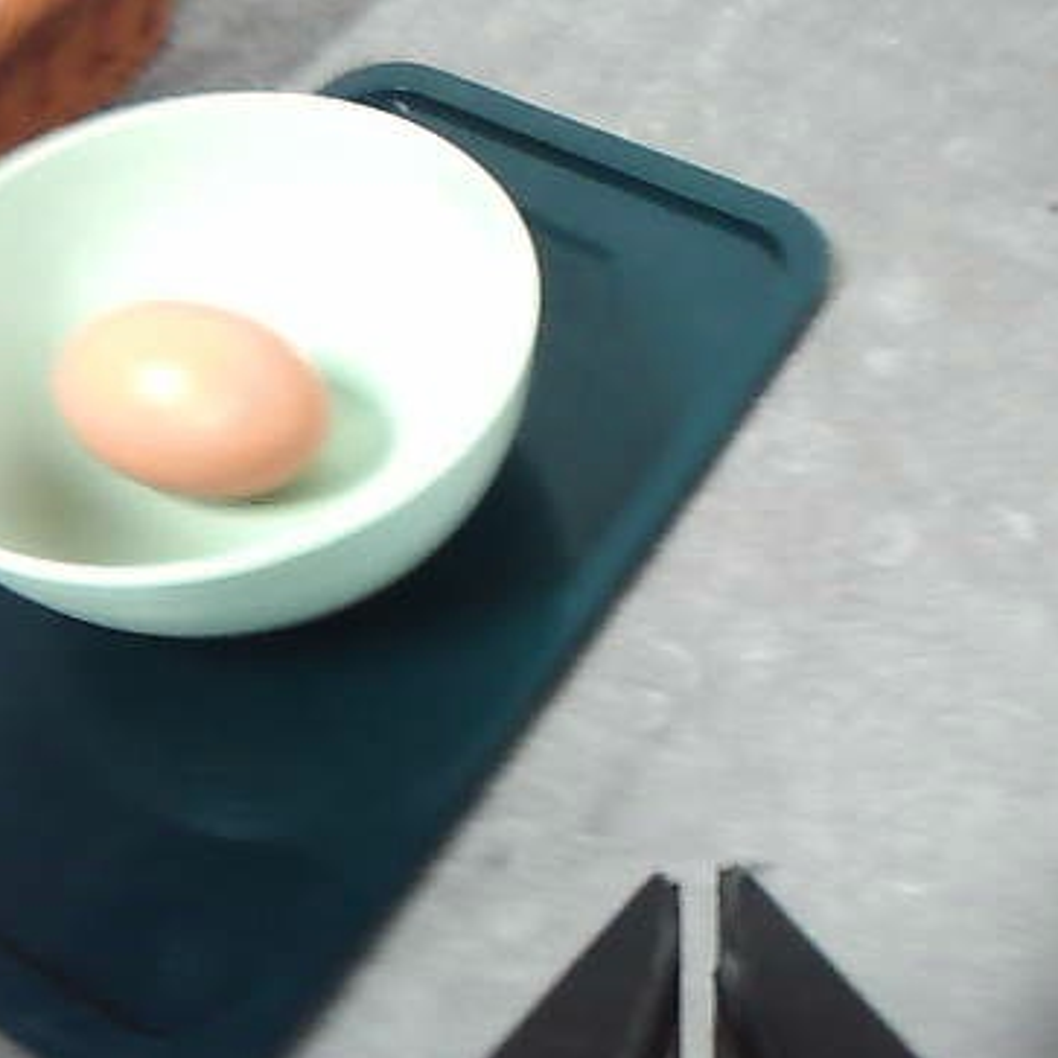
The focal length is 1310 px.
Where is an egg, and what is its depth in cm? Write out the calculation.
Pixel: (190, 397)
Endpoints: (174, 492), (205, 308)
Size in pixels = sqrt((205 - 174)^2 + (492 - 308)^2) = 187 px
Actual size ≈ 4.0 cm
Depth = focal length * actual size / size in pixels = 1310 * 4.0 / 187 = 28.0 cm
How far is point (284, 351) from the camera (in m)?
0.286
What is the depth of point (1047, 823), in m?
0.274
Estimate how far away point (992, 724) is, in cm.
28.6
